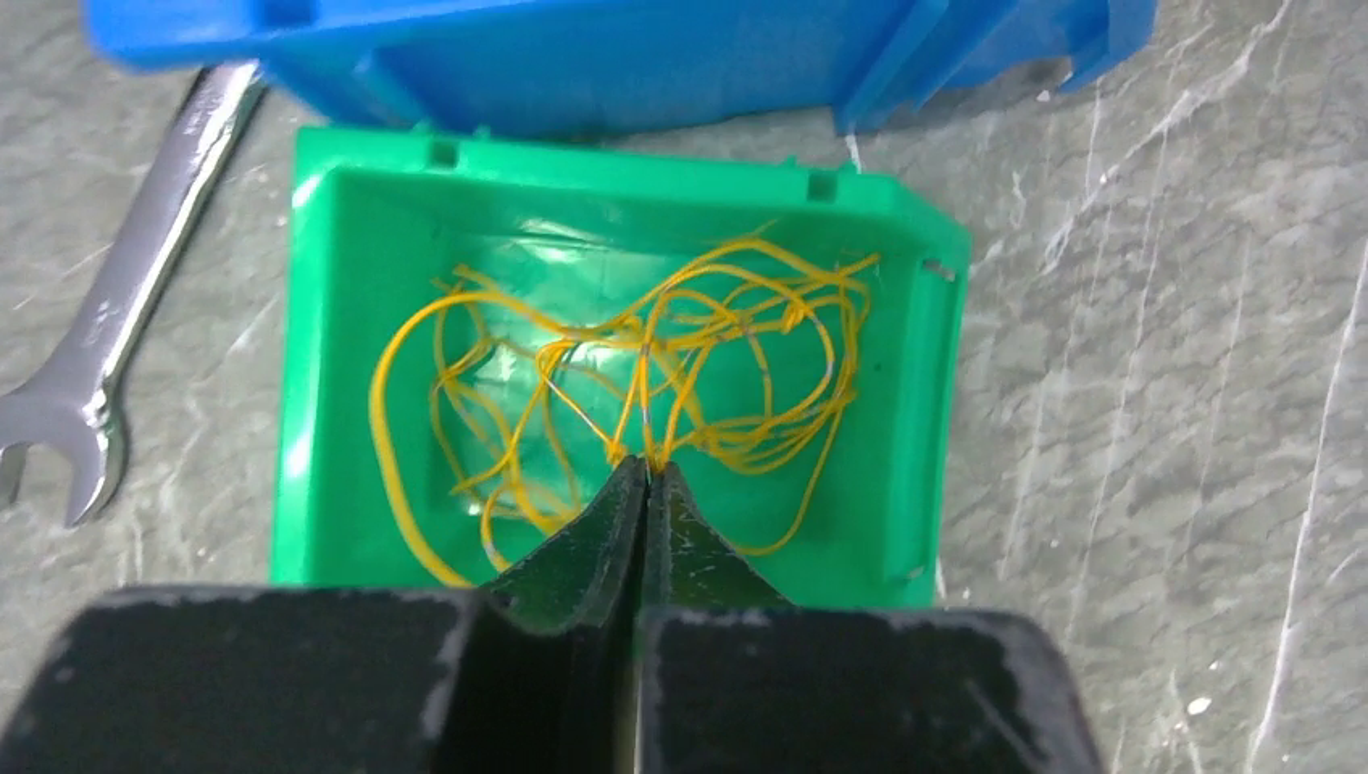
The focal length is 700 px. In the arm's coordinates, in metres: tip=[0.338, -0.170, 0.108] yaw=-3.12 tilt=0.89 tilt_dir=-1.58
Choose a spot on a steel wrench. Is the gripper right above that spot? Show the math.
Steel wrench: pixel (129, 307)
Spot straight below the gripper: (654, 441)
Gap right in the picture: about -0.179 m
Gap up in the picture: about 0.044 m
Picture right, in the arm's axes = (cos(yaw), sin(yaw)) = (cos(-3.12), sin(-3.12)) = (-1.000, -0.022)
Picture up, in the arm's axes = (-sin(yaw), cos(yaw)) = (0.022, -1.000)
Move = gap right * picture right + gap up * picture up = -0.179 * (-1.000, -0.022) + 0.044 * (0.022, -1.000) = (0.180, -0.040) m
New position = tip + move = (0.338, -0.170) + (0.180, -0.040) = (0.518, -0.210) m
Length of the move = sqrt(0.180^2 + (-0.040)^2) = 0.184 m
Lined up (within 0.02 m)? 0.184 >= 0.02, so no
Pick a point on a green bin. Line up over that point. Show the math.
Green bin: pixel (613, 162)
Spot straight below the gripper: (654, 441)
Gap right in the picture: about -0.010 m
Gap up in the picture: about 0.070 m
Picture right, in the arm's axes = (cos(yaw), sin(yaw)) = (cos(-3.12), sin(-3.12)) = (-1.000, -0.022)
Picture up, in the arm's axes = (-sin(yaw), cos(yaw)) = (0.022, -1.000)
Move = gap right * picture right + gap up * picture up = -0.010 * (-1.000, -0.022) + 0.070 * (0.022, -1.000) = (0.012, -0.070) m
New position = tip + move = (0.338, -0.170) + (0.012, -0.070) = (0.350, -0.240) m
Length of the move = sqrt(0.012^2 + (-0.070)^2) = 0.071 m
Lined up before moving (within 0.02 m)? 0.071 >= 0.02, so no
